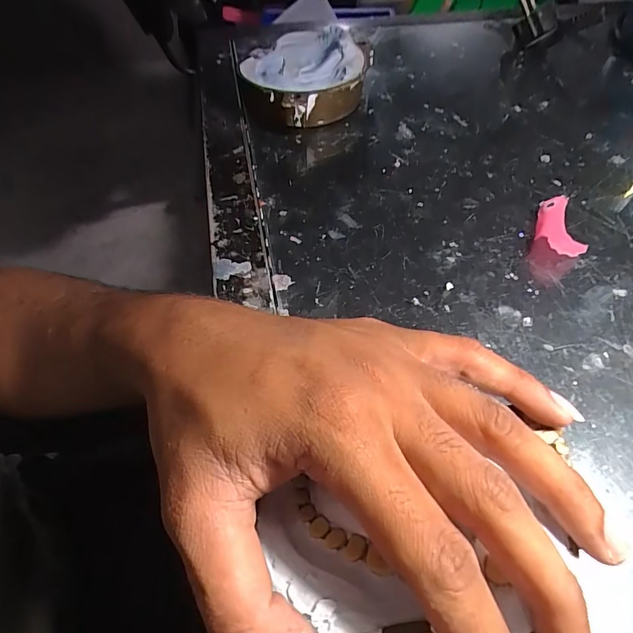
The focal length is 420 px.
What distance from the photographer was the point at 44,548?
328mm

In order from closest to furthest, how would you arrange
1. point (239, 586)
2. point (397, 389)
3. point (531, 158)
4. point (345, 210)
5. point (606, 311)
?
point (239, 586), point (397, 389), point (606, 311), point (345, 210), point (531, 158)

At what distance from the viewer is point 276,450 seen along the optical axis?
12.0 cm

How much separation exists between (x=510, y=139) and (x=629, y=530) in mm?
261

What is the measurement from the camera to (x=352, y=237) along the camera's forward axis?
0.843ft

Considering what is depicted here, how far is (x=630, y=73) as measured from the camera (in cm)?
36.6

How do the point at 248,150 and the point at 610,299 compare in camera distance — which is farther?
the point at 248,150

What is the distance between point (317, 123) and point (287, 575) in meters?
0.294

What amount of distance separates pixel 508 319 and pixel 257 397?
0.502ft

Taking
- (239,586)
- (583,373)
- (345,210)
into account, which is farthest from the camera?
(345,210)

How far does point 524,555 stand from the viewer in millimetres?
114

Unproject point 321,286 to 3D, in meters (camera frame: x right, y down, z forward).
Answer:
(0.002, -0.017, 0.234)

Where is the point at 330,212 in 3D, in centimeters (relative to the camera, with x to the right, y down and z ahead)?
(0.9, -6.6, 26.7)

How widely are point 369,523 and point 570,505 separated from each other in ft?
0.216

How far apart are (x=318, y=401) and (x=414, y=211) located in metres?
0.183

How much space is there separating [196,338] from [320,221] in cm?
14.0

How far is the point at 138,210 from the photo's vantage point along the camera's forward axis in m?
1.507

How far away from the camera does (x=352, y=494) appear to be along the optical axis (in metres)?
0.113

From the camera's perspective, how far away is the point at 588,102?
341 mm

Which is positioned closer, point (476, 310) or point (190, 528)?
point (190, 528)

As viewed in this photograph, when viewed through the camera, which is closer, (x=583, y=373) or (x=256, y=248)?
(x=583, y=373)

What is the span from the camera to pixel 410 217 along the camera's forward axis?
0.264 metres

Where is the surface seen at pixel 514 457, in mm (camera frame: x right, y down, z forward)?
(62, 44, 133)
